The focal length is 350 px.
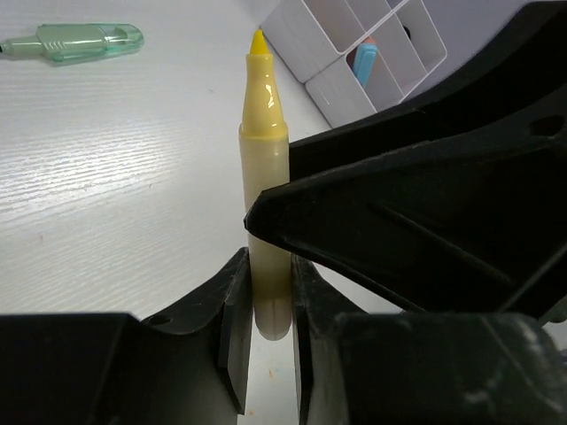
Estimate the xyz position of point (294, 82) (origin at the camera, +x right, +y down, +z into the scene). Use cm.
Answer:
(1.1, -17.7, 45.6)

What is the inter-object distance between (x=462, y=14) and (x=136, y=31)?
558mm

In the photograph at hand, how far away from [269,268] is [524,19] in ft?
0.399

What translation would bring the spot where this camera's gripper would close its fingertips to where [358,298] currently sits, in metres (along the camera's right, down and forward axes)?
(0.096, 0.086, 0.284)

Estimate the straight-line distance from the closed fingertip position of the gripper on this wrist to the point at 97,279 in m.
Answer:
0.165

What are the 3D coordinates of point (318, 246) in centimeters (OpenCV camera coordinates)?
(1.0, 0.9, 10.4)

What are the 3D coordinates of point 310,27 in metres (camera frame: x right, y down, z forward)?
(0.028, -0.221, 0.402)

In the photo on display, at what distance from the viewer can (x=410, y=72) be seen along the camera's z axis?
472 millimetres

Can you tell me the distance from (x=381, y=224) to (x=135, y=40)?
0.312 metres

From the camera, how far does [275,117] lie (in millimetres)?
96

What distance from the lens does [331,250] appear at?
4.12 inches

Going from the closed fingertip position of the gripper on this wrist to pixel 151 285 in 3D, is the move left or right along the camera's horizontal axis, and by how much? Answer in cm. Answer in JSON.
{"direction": "left", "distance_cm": 10.0}

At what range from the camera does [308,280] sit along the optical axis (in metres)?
0.105

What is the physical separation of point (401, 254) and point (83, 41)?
30.5cm

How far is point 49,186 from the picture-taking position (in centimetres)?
24.2

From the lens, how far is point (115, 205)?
268 millimetres

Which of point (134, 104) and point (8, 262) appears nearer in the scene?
point (8, 262)

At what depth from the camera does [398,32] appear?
450mm

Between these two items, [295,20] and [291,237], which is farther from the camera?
[295,20]

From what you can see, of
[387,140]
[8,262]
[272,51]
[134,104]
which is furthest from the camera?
[272,51]

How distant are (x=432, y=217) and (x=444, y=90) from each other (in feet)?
0.168

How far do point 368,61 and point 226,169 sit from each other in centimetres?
22.0

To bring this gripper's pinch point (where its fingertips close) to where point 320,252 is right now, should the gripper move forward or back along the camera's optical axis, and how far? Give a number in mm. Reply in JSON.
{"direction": "back", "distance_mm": 45}

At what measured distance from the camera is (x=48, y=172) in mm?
243

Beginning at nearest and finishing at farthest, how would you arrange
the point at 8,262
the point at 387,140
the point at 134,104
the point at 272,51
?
the point at 387,140
the point at 8,262
the point at 134,104
the point at 272,51

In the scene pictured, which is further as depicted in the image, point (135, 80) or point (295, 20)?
point (295, 20)

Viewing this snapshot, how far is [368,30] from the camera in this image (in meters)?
0.423
